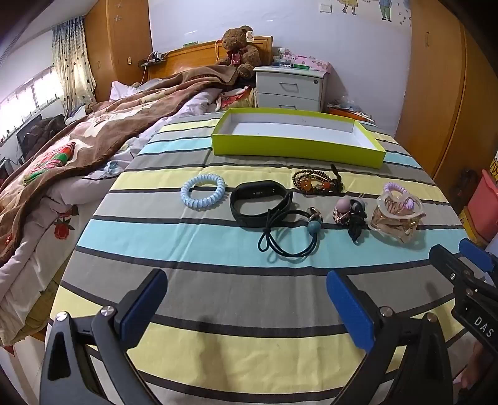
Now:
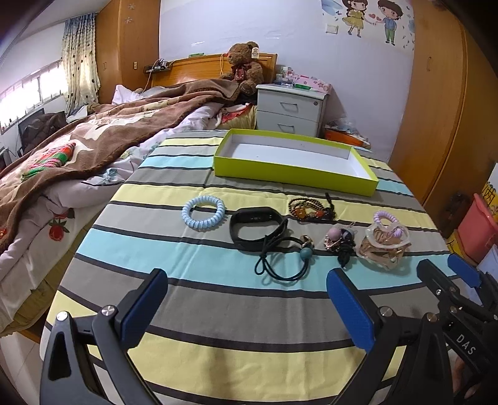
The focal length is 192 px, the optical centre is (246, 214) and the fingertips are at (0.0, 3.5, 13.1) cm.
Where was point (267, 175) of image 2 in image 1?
[269, 150]
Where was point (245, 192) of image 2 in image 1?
[246, 168]
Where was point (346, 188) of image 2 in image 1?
[353, 160]
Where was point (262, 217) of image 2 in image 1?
[264, 192]
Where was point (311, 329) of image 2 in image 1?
[323, 311]
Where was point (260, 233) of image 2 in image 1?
[263, 208]
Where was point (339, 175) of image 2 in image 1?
[345, 146]
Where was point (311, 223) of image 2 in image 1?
[318, 196]
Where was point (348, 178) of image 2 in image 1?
[355, 149]
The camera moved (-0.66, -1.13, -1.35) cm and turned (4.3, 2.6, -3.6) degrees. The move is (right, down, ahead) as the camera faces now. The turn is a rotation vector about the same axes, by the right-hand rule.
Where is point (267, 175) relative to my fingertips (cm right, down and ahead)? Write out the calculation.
In image 1: (269, 150)
Lens distortion: small
With the camera's turn undone = (269, 150) rotated by (-4.3, -2.6, 3.6) degrees = (263, 167)
Shift in y = 167 - 175 = -8 px, too small to triangulate
Estimated depth ≈ 28.6 cm
Right of the camera ≈ 3.2 cm
Down from the camera ≈ -6.0 cm
Offset = (right, down, depth) - fingertips = (3.2, -6.0, 28.6) - (0.0, 3.5, 13.1) = (3.2, -9.5, 15.5) cm
Between the fingers? no
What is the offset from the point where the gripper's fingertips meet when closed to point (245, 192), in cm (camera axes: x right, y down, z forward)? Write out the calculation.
In image 1: (246, 168)
Lens distortion: small
With the camera's turn undone = (246, 168) rotated by (-4.3, -2.6, 3.6) degrees = (240, 183)
Shift in y = 183 - 192 = -9 px, too small to triangulate
Estimated depth ≈ 27.1 cm
Right of the camera = (x - centre x) · depth / focal length = (245 - 246) · 27.1 / 192 = -0.1 cm
Down from the camera = (y - centre y) · depth / focal length = (192 - 214) · 27.1 / 192 = -3.1 cm
Offset = (right, down, depth) - fingertips = (-0.1, -3.1, 27.1) - (0.0, 3.5, 13.1) = (-0.1, -6.6, 14.0) cm
Between the fingers? no
